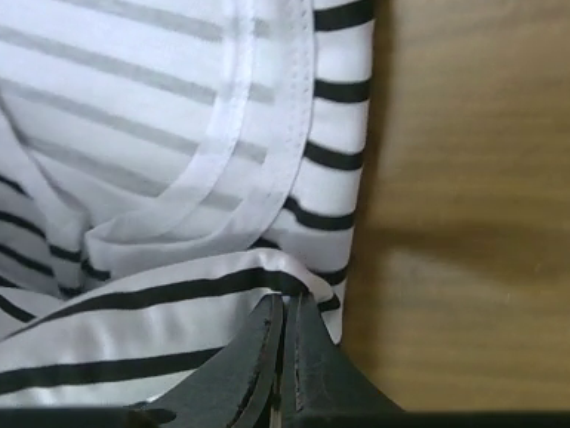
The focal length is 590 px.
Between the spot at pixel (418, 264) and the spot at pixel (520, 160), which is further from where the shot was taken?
spot at pixel (418, 264)

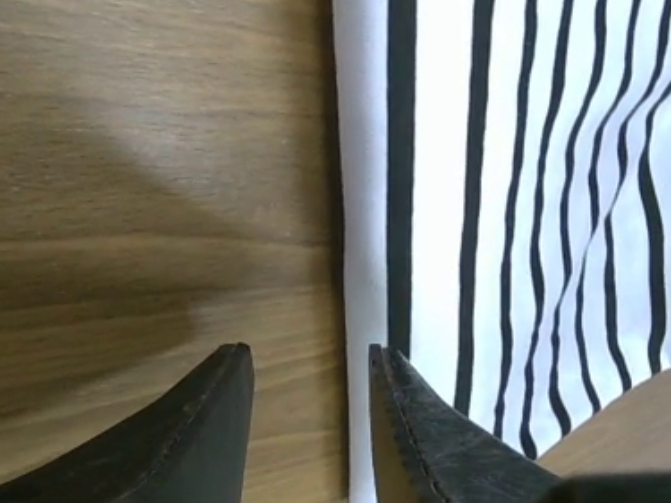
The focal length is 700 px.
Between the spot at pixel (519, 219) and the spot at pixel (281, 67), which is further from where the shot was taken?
spot at pixel (519, 219)

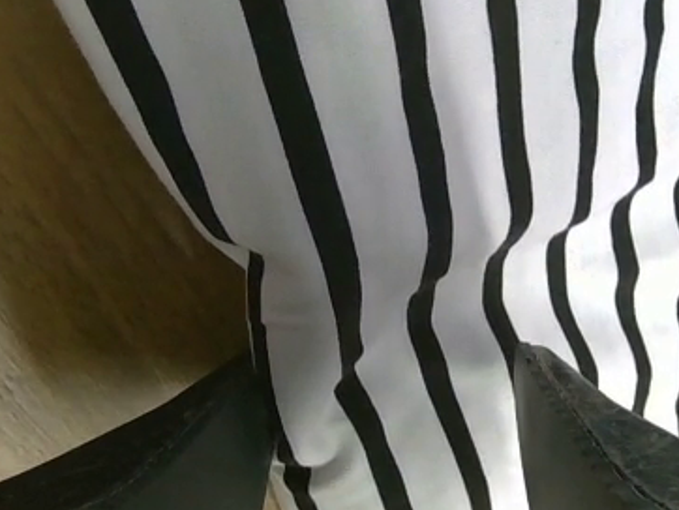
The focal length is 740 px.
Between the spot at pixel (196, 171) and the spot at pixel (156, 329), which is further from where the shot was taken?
spot at pixel (156, 329)

